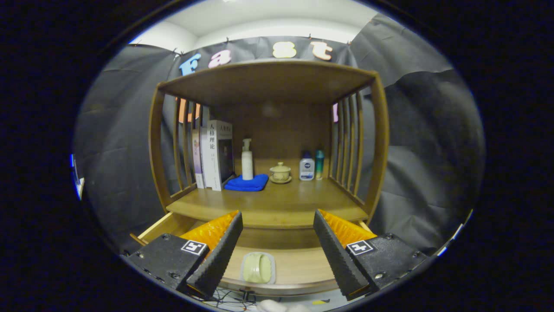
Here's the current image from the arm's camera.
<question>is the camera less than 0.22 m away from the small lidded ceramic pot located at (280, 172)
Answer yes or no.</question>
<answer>No.</answer>
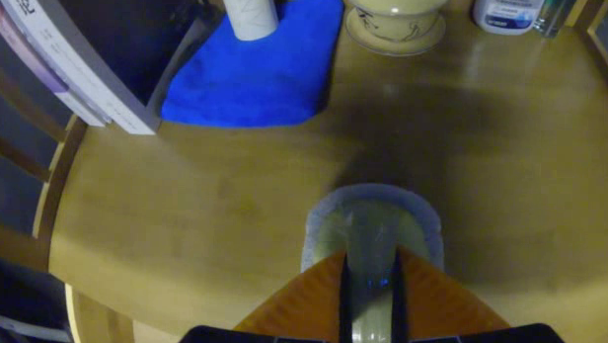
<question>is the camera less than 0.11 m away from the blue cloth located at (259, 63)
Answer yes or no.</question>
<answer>No.</answer>
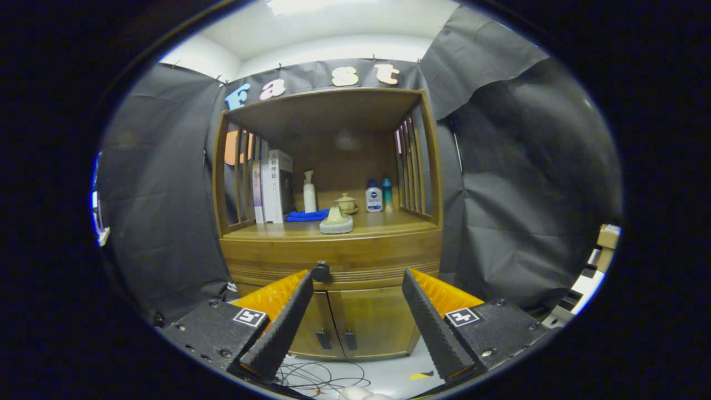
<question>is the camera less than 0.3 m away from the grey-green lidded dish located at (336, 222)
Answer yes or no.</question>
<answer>No.</answer>
